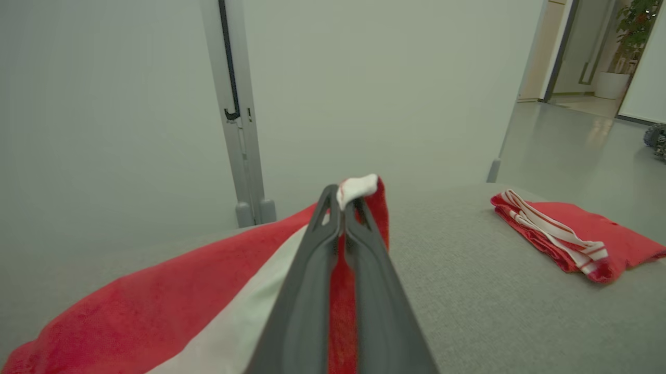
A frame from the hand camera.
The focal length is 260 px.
I want to know how far the glossy floor at x=572, y=151 is from the camera.
2.055 meters

Tell me how far into the scene pixel x=480, y=152 sits, measured from the camera.
1.006 meters

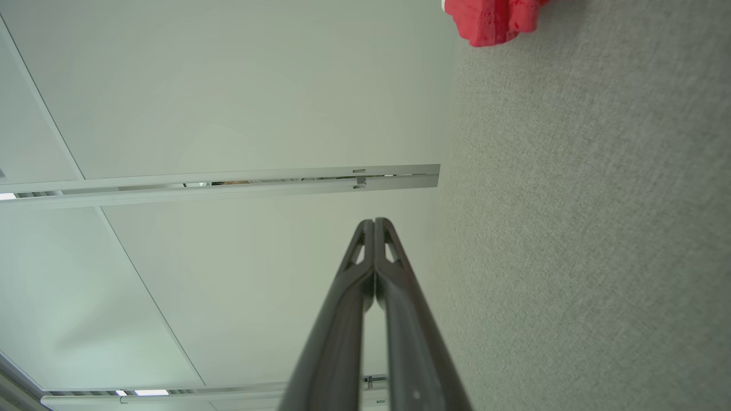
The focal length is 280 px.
I want to know how far pixel x=142, y=327 is from the camera.
1.072 meters

Tell me how far into the scene the garment at x=491, y=20 sits, measured from the camera.
0.156 meters

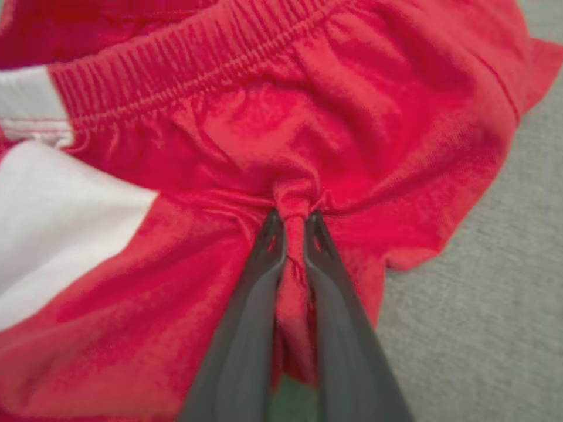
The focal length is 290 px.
I want to know how far pixel x=419, y=153 is from the camera.
0.093 meters

Tell me how far into the scene pixel x=257, y=133 sits, measured from the camera.
0.101 meters

